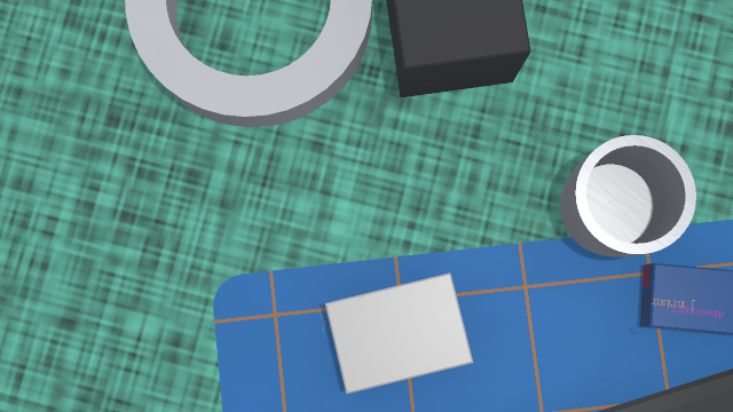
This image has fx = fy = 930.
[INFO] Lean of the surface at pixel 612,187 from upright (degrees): 90
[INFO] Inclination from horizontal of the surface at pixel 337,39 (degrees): 0
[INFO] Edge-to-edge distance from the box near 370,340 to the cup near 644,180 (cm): 5.8
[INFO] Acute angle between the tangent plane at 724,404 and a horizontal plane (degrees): 0
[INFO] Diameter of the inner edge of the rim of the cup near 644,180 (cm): 4.2
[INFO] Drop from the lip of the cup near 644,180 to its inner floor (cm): 4.0
